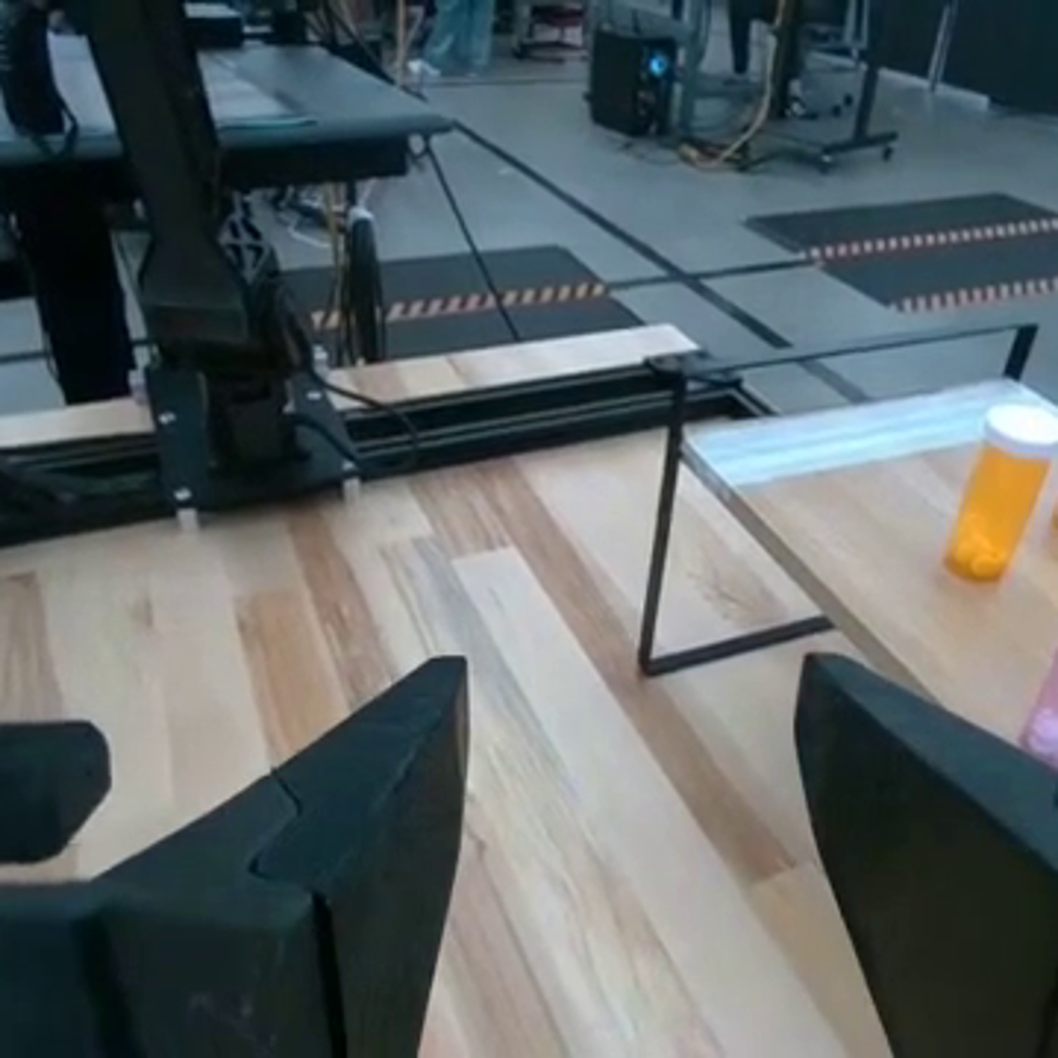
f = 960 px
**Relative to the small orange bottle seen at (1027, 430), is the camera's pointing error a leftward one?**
yes

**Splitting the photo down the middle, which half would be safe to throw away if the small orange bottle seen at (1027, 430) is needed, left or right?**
left

